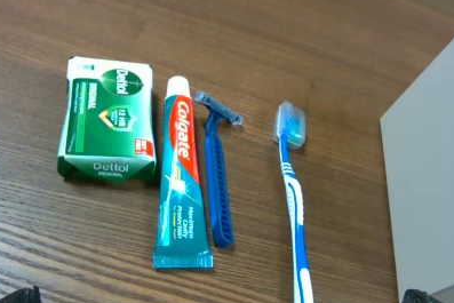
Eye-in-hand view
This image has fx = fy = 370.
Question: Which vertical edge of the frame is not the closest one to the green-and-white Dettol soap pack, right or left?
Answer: right

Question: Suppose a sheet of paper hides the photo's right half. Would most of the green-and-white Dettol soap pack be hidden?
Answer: no

